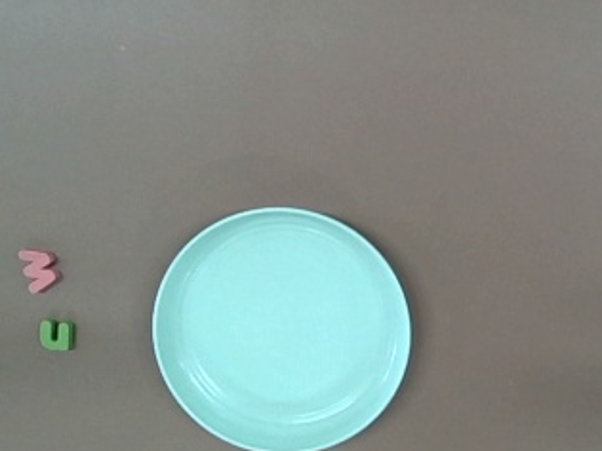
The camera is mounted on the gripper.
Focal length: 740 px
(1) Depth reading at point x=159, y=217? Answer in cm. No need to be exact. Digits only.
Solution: 60
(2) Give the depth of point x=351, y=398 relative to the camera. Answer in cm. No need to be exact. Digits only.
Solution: 59
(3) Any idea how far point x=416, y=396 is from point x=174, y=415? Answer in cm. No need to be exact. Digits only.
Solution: 20
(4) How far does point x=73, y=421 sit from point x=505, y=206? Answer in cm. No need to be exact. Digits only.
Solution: 40
